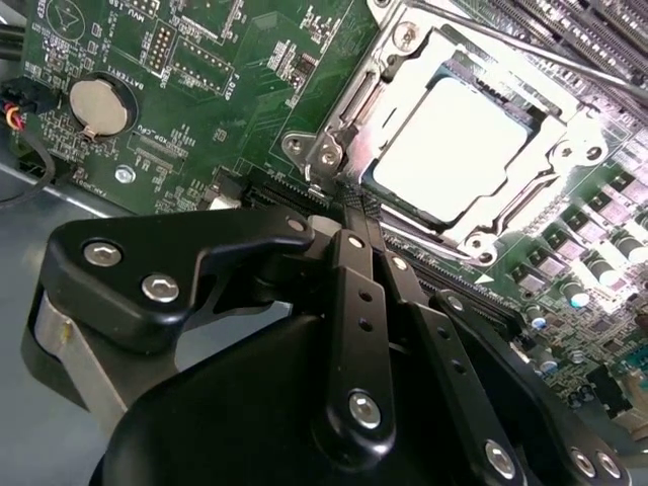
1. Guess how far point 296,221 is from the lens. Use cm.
Close to 11.4 cm.
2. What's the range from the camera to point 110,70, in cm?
It's about 13.8 cm away.
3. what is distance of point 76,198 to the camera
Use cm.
Close to 16.1 cm.
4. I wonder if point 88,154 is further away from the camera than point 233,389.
yes
